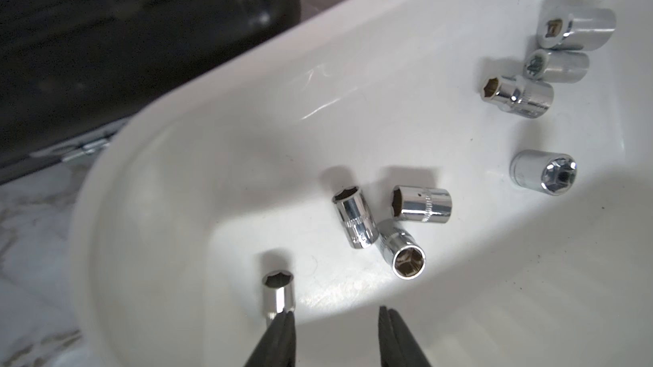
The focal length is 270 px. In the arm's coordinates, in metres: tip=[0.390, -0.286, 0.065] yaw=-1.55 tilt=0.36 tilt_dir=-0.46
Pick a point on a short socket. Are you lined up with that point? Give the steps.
Short socket: at (520, 95)
Spot straight below the gripper: (323, 261)
Gap right in the picture ~ 0.092 m
Gap up in the picture ~ 0.078 m
Picture right, in the arm's axes = (cos(yaw), sin(yaw)) = (cos(-1.55), sin(-1.55)) = (0.021, -1.000)
Picture up, in the arm's axes = (-sin(yaw), cos(yaw)) = (1.000, 0.021)
Move = gap right * picture right + gap up * picture up = 0.092 * (0.021, -1.000) + 0.078 * (1.000, 0.021) = (0.080, -0.090) m
Target = tip + move = (0.390, -0.286) + (0.080, -0.090) = (0.470, -0.376) m
Length of the move = sqrt(0.080**2 + (-0.090)**2) = 0.120 m
Lined up (within 0.02 m)? 0.120 >= 0.02, so no
